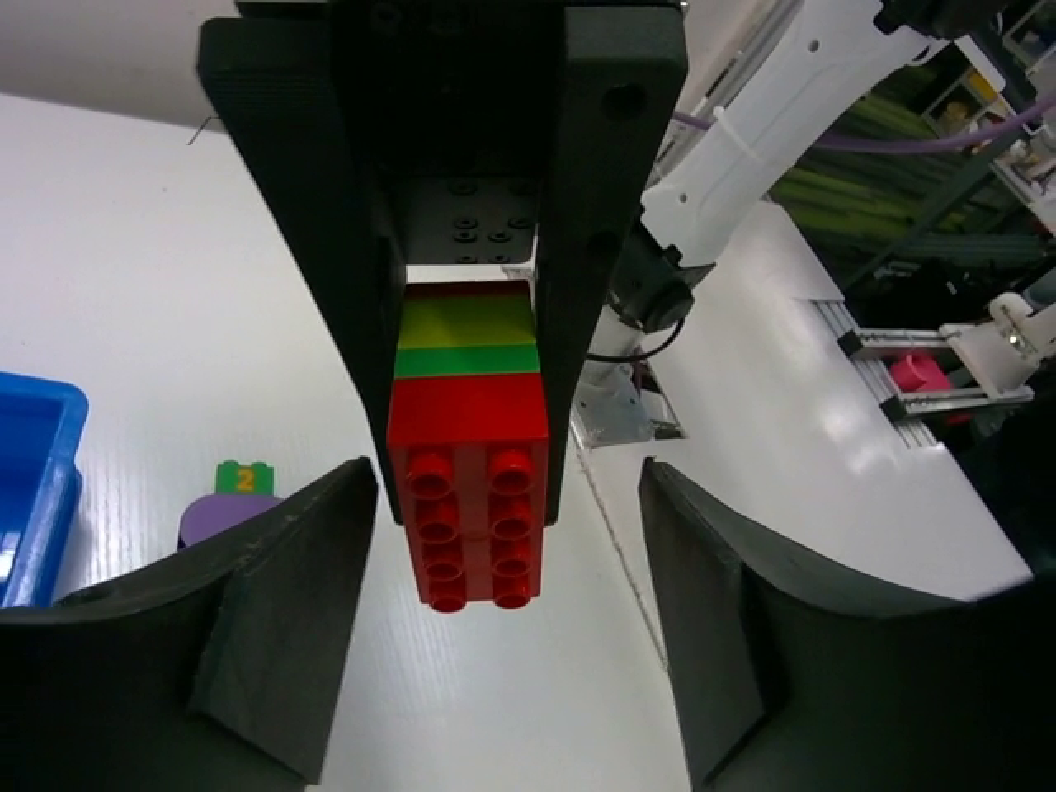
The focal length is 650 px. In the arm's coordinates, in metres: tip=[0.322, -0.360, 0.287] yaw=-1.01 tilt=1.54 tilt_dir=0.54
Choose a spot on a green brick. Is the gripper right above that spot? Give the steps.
Green brick: at (518, 358)
Where the gripper would land: (504, 477)
Gap right in the image ≈ -0.005 m, ignoring height (the point only appears right of the landing spot because of the viewpoint)
Gap up in the image ≈ 0.018 m
Image right, in the arm's axes = (cos(yaw), sin(yaw)) = (cos(-1.01), sin(-1.01)) = (0.532, -0.847)
Image up, in the arm's axes = (-sin(yaw), cos(yaw)) = (0.847, 0.532)
Move = gap right × image right + gap up × image up = -0.005 × (0.532, -0.847) + 0.018 × (0.847, 0.532) = (0.013, 0.014) m
New position = tip + move = (0.322, -0.360) + (0.013, 0.014) = (0.335, -0.346) m
Distance to move = √(0.013² + 0.014²) = 0.019 m
Lined up (within 0.02 m)? 0.019 < 0.02, so yes
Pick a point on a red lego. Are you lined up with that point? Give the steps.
Red lego: at (467, 436)
Where the gripper would land: (504, 477)
Gap right in the image ≈ -0.016 m
Gap up in the image ≈ -0.005 m, ignoring height (the point only appears above the landing spot because of the viewpoint)
Image right, in the arm's axes = (cos(yaw), sin(yaw)) = (cos(-1.01), sin(-1.01)) = (0.532, -0.847)
Image up, in the arm's axes = (-sin(yaw), cos(yaw)) = (0.847, 0.532)
Move = gap right × image right + gap up × image up = -0.016 × (0.532, -0.847) + (-0.005) × (0.847, 0.532) = (-0.013, 0.011) m
New position = tip + move = (0.322, -0.360) + (-0.013, 0.011) = (0.309, -0.349) m
Distance to move = √((-0.013)² + 0.011²) = 0.017 m
Lined up (within 0.02 m)? 0.017 < 0.02, so yes
